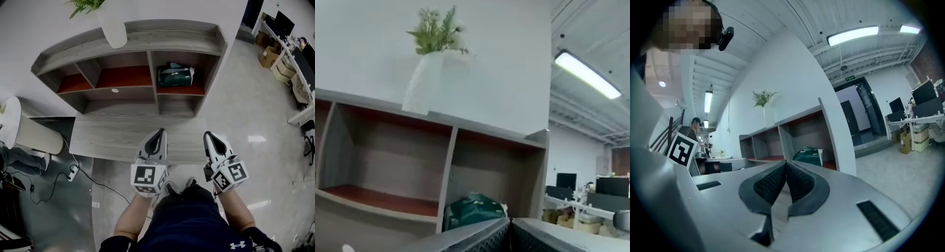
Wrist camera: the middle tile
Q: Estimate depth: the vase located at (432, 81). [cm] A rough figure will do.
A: roughly 39 cm
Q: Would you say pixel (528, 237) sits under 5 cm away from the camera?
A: no
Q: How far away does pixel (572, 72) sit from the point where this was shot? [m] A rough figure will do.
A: roughly 1.42 m
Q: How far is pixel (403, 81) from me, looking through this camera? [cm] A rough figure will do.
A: roughly 47 cm
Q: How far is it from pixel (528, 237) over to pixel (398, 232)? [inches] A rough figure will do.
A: roughly 17 in
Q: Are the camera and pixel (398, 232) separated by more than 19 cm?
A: yes
